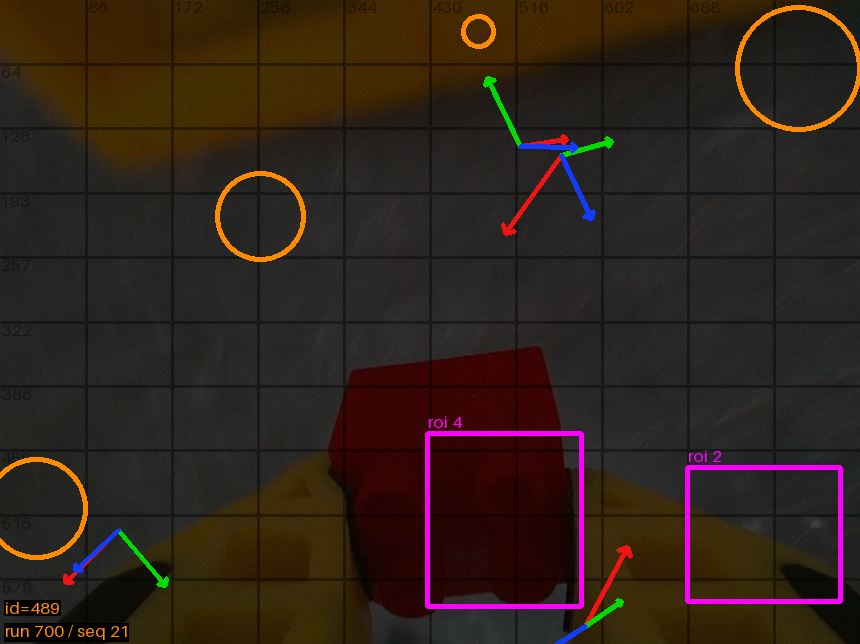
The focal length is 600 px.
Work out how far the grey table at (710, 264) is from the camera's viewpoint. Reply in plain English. I'd estimate 20.4 centimeters.
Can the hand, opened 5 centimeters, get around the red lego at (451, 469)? Yes.
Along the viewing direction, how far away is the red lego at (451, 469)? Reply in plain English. I'd estimate 8.2 centimeters.
